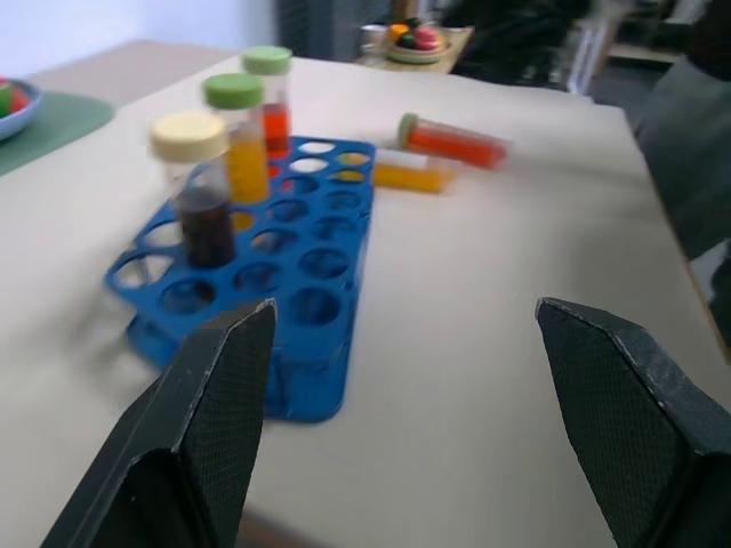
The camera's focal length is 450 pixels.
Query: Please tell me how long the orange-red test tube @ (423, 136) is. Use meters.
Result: Probably 0.112 meters.
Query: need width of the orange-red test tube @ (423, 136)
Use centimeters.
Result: I'd say 3.0 centimeters.
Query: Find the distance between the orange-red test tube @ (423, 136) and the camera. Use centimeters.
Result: 46.9 centimeters, roughly.
